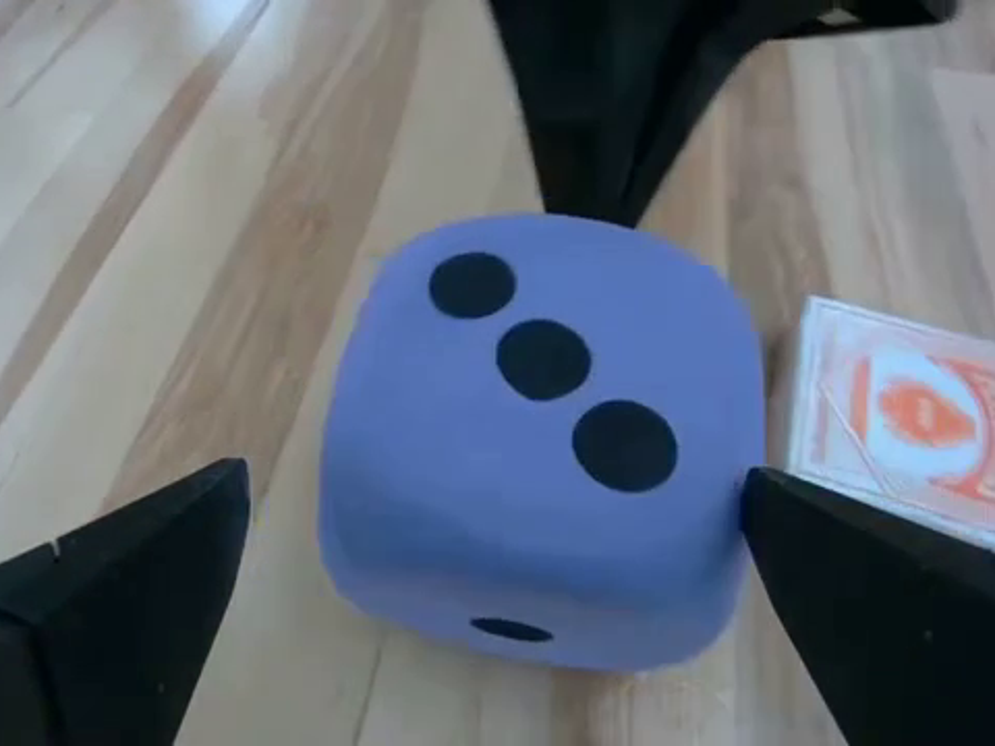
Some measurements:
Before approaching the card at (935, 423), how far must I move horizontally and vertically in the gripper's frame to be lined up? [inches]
right 4.9 in and down 0.8 in
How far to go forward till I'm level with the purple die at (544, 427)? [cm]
1.0 cm
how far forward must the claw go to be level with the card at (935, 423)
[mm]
69 mm
